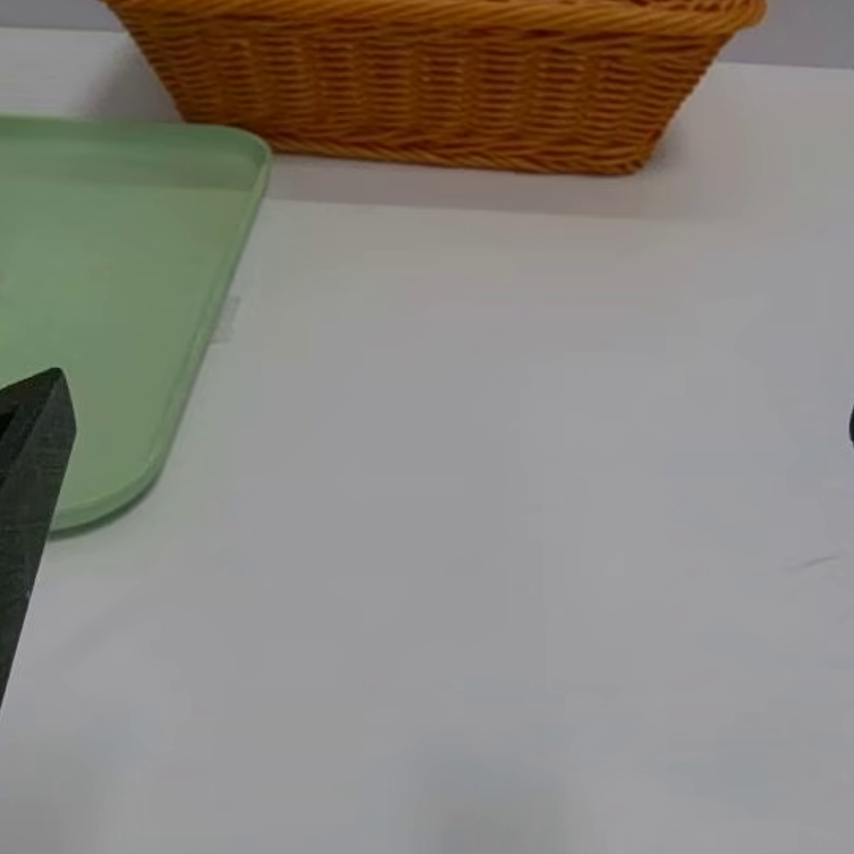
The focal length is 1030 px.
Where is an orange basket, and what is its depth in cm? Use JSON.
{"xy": [450, 26], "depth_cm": 41.3}
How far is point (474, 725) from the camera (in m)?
0.254
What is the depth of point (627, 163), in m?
0.478
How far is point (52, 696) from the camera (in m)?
0.260
